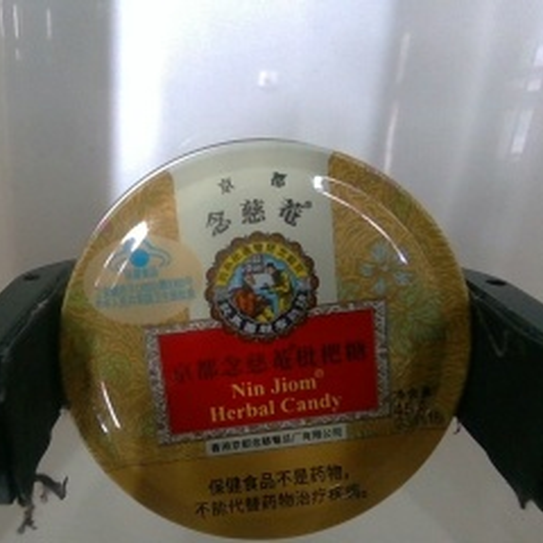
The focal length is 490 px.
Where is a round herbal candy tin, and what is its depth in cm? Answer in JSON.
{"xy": [268, 306], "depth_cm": 7.8}
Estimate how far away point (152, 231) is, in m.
0.076
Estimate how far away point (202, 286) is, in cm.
7.7
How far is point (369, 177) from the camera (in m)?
0.076
